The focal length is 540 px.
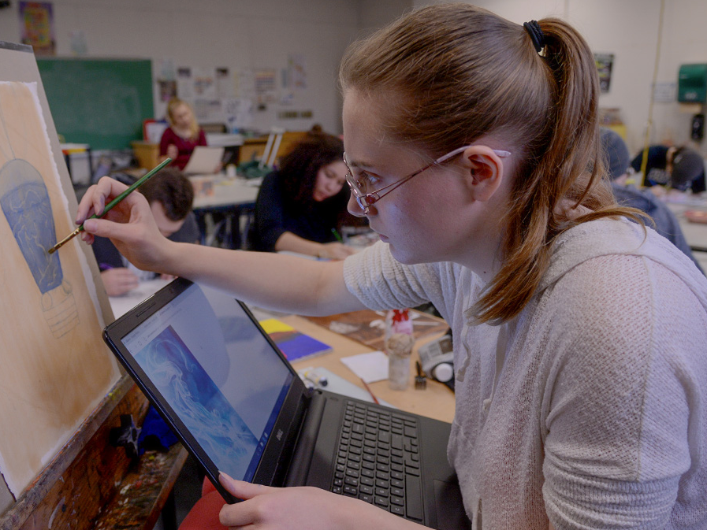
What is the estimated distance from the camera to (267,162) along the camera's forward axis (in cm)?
501

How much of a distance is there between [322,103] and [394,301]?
7313 mm

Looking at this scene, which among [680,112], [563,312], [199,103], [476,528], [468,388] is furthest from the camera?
[199,103]

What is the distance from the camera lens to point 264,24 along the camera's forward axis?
7.07 metres

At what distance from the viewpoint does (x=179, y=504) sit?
950mm

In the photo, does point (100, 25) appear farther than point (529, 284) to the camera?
Yes

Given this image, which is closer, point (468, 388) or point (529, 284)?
point (529, 284)

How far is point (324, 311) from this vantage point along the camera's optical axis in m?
1.08

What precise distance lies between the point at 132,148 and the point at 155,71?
3.11 ft

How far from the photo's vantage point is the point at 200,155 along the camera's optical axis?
430cm

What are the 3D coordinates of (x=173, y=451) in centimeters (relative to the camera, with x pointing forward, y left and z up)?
(87, 29, -31)

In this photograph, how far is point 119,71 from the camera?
583 cm

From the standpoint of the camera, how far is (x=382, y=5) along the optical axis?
7.66m

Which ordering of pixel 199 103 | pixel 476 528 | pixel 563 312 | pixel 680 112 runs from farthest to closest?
pixel 199 103 > pixel 680 112 > pixel 476 528 > pixel 563 312

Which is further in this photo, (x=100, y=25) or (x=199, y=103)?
(x=199, y=103)

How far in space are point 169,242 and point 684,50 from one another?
18.2ft

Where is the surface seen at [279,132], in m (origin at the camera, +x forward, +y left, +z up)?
(4.87, 0.68, 1.21)

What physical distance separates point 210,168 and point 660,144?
410 centimetres

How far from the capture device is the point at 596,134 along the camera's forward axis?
2.38ft

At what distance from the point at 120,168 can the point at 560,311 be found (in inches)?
230

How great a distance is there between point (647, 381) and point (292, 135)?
264 inches

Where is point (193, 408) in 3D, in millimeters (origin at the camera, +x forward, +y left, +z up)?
(676, 204, -182)

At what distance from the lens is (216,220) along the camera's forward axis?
14.6ft
